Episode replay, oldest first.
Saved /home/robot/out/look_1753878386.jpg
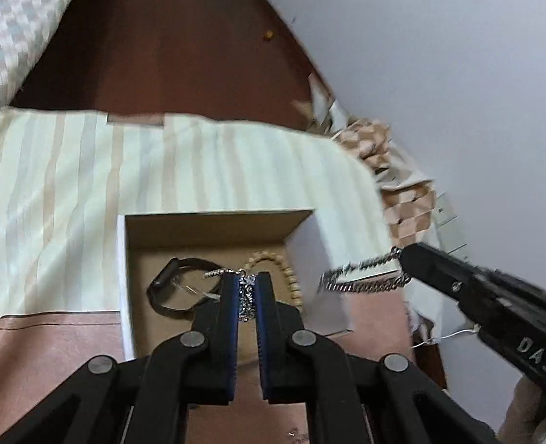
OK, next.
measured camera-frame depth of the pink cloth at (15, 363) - 15.6 cm.
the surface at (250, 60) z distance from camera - 127.6 cm.
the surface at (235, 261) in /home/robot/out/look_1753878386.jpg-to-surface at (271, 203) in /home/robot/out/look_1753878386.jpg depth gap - 5.4 cm.
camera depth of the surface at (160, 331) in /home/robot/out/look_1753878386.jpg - 23.8 cm.
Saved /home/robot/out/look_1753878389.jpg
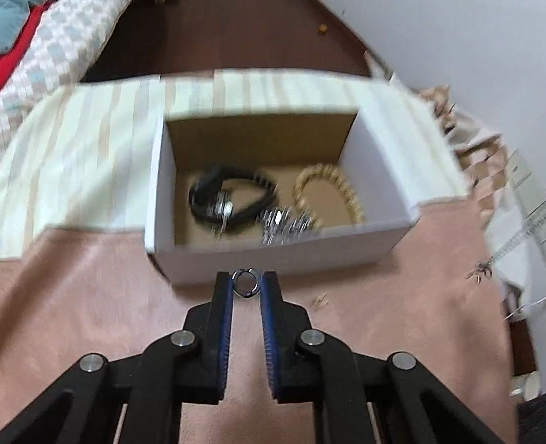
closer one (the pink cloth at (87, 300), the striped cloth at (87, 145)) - The pink cloth.
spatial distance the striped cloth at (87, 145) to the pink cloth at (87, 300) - 17.7 cm.
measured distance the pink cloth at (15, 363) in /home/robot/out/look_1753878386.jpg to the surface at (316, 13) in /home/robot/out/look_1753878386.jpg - 164.8 cm.
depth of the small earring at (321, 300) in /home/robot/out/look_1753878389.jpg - 23.0 cm.
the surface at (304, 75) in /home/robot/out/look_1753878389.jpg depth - 38.4 cm.
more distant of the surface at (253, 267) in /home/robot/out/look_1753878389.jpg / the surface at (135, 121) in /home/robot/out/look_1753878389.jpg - The surface at (135, 121) in /home/robot/out/look_1753878389.jpg.
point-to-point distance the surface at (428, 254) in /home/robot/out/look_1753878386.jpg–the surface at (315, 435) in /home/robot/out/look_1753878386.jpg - 12.2 cm.
